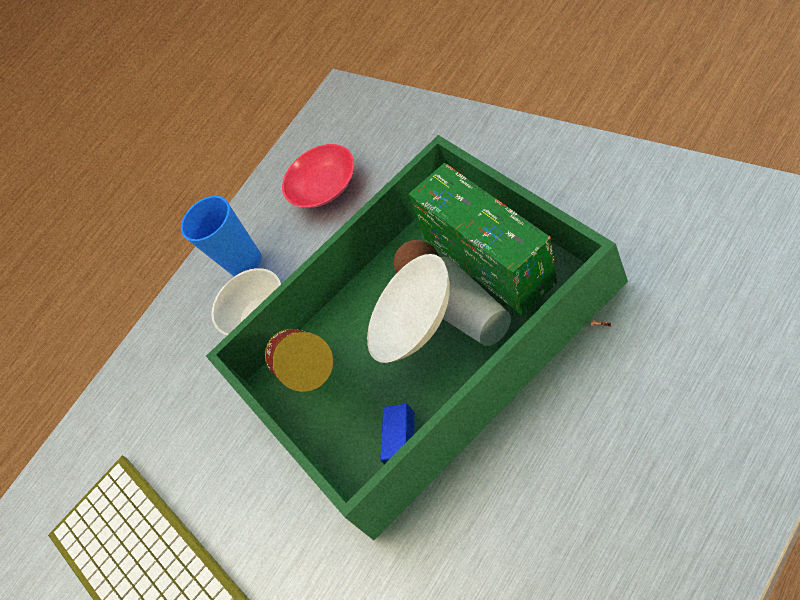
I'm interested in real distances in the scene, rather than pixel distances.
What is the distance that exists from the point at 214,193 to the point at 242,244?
1280 mm

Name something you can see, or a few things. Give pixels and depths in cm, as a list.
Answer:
- cup (225, 240): 117.1 cm

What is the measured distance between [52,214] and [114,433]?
1.673 m

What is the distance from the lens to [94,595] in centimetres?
103.7

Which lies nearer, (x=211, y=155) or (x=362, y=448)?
(x=362, y=448)

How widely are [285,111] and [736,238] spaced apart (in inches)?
67.93

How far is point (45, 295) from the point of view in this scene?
2.469m

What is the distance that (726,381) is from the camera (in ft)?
2.961

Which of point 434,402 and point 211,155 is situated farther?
point 211,155

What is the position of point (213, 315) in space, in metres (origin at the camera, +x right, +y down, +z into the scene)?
(-0.243, 0.020, 1.171)

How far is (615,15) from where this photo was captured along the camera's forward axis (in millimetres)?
2208

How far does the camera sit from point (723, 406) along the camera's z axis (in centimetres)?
89.0

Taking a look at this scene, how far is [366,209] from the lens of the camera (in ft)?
3.657

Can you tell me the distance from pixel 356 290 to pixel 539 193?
0.857 ft

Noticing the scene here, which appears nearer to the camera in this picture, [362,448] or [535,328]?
[535,328]

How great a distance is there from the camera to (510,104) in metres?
2.182

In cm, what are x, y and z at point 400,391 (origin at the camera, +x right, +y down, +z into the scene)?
(0.1, 10.6, 104.0)

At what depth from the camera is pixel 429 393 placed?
3.359 ft
